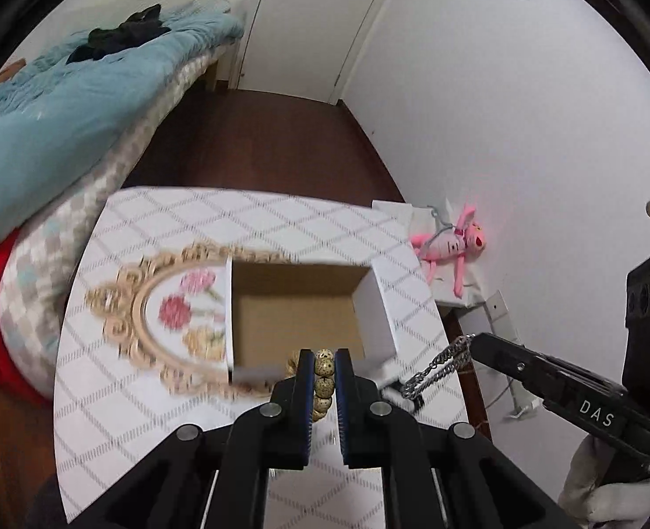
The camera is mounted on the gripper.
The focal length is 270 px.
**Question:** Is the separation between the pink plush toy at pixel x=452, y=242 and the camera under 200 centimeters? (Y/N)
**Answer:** Y

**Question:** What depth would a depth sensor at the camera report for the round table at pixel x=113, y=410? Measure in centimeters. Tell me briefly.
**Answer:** 19.3 centimeters or so.

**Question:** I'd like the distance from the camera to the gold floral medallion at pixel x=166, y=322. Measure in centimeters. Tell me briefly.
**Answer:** 27.7 centimeters, roughly.

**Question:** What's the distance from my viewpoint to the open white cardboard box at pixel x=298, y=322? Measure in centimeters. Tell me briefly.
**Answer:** 33.6 centimeters, roughly.

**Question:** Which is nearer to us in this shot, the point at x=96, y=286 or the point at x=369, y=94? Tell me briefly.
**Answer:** The point at x=96, y=286 is nearer the lens.

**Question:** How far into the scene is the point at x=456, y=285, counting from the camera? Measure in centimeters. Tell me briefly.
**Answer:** Estimated at 84.9 centimeters.

